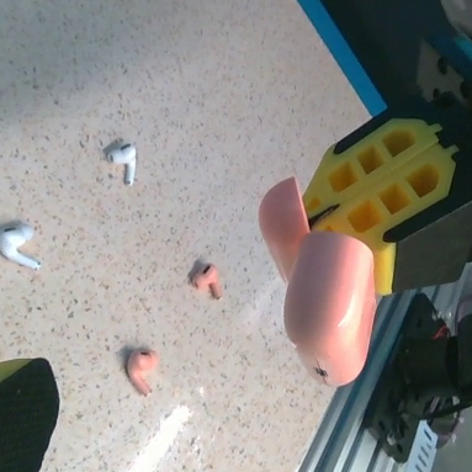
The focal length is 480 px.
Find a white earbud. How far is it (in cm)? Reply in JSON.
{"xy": [14, 236], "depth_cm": 30.1}
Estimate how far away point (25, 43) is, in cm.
35.9
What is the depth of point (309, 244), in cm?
13.1
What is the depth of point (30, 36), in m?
0.364
